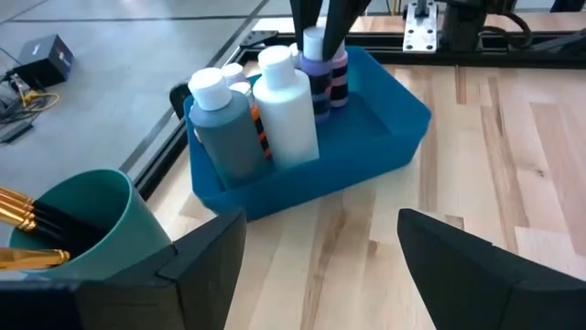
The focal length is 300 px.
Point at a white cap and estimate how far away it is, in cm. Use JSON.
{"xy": [208, 88], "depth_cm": 21.8}
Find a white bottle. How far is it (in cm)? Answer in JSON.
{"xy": [281, 90], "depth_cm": 24.1}
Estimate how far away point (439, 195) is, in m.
0.315
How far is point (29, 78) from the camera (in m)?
2.364
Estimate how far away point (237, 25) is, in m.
2.710
